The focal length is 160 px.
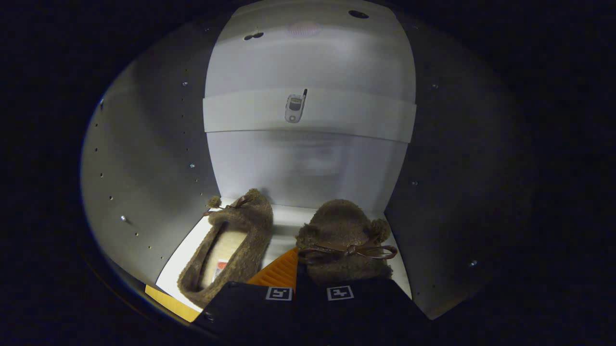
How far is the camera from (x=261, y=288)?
6.3 cm

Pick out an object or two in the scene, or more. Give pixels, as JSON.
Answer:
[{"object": "cabinet", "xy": [144, 158]}]

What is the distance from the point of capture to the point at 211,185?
265 millimetres

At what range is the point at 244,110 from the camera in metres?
0.20

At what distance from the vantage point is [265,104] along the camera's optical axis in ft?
0.64

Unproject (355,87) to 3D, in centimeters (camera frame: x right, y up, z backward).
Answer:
(5.7, 14.1, -17.1)

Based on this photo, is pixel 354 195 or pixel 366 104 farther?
pixel 354 195

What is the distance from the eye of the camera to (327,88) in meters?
0.18

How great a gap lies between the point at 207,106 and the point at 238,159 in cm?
12.4

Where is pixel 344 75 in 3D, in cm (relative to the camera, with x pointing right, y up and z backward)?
(4.2, 15.8, -16.3)

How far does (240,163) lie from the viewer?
0.25 m

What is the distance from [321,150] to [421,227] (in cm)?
18.9

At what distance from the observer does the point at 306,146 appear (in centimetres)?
22.7

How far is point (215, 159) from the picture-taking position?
25.2cm

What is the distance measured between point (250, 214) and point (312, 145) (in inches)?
5.59

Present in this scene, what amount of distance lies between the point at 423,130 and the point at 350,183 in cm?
15.1

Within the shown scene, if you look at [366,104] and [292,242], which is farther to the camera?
[292,242]

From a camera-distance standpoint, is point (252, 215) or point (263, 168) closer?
point (252, 215)
